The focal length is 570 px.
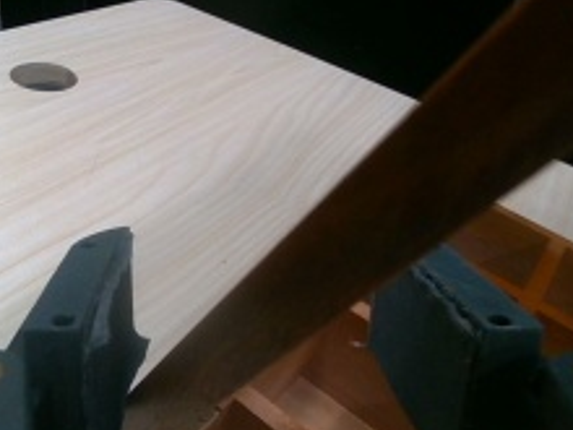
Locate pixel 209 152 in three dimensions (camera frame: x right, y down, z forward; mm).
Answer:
(-53, -42, 382)

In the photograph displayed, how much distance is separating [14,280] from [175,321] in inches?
3.08

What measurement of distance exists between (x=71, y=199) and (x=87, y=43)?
0.749 feet

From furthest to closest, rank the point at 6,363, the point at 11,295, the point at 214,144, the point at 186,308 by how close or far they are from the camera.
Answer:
the point at 214,144, the point at 186,308, the point at 11,295, the point at 6,363

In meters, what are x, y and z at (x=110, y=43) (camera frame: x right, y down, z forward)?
(-0.156, -0.152, 0.488)

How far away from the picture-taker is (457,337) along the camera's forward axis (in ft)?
0.255

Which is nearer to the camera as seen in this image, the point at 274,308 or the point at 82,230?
the point at 274,308

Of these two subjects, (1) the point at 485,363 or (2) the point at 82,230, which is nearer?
(1) the point at 485,363

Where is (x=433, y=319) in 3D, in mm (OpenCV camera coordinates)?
(20, 15, 83)

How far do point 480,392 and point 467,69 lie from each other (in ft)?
0.141

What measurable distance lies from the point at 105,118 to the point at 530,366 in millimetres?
357

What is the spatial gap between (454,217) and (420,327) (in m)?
0.039

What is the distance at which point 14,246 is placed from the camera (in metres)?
0.263

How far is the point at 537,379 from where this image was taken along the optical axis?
0.075 metres

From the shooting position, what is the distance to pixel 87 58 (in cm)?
45.2

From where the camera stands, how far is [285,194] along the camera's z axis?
0.366m

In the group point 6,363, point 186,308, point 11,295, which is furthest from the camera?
point 186,308

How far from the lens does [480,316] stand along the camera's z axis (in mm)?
77

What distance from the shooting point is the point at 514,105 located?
0.053 m

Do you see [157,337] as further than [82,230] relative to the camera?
No

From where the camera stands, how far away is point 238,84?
485 millimetres

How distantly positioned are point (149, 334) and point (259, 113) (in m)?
0.246

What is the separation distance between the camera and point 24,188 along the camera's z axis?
11.81 inches
